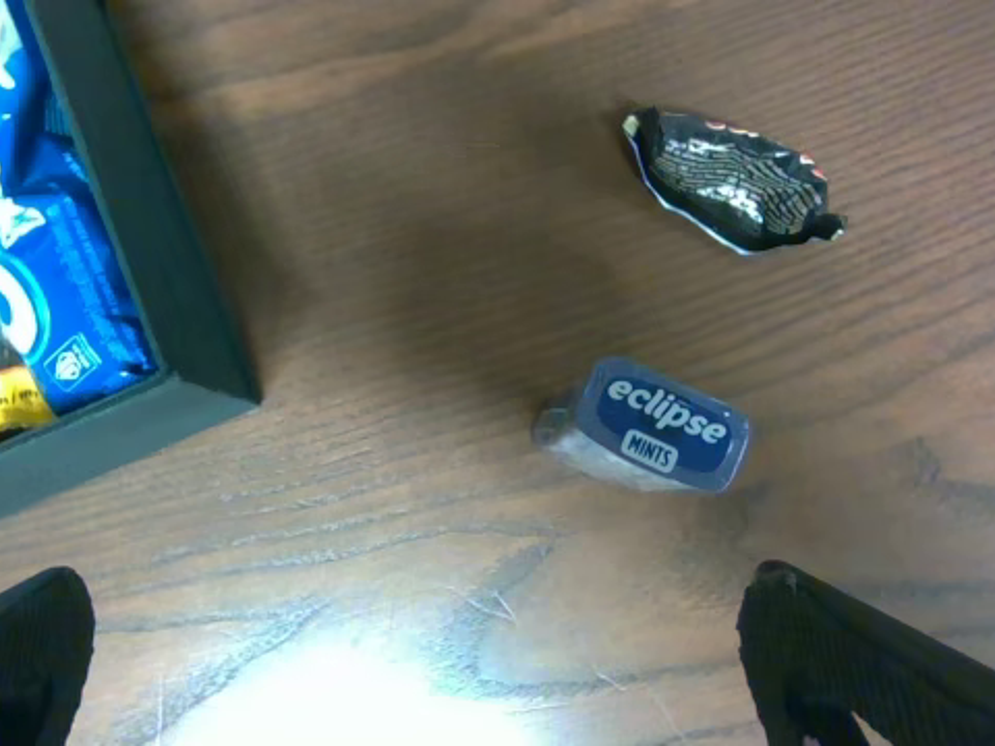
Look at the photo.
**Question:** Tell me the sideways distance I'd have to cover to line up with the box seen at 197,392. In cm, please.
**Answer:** left by 5.9

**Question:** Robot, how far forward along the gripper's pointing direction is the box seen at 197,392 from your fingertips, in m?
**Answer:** 0.094

